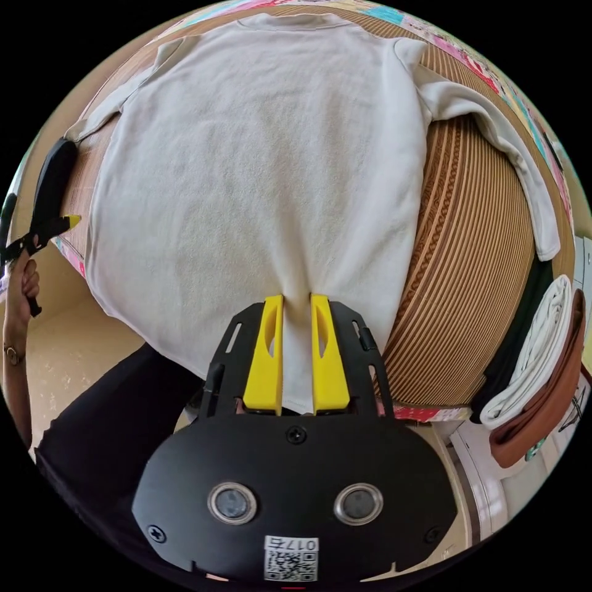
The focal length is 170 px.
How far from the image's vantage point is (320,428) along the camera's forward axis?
0.152 feet

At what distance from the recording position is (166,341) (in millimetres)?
203

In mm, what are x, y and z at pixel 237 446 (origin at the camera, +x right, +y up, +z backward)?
(-18, -44, -41)

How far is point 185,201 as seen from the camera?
126mm

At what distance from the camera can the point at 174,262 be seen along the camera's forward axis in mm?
154

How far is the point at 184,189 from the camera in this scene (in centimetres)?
12.3

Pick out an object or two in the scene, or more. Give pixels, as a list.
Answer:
- shirt (265,154)

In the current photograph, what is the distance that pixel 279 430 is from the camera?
0.151 ft

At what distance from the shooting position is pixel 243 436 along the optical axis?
0.044m

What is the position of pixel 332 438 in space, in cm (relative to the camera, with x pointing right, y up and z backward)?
(1.1, -4.2, -4.3)

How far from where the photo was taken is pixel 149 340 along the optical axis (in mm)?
209
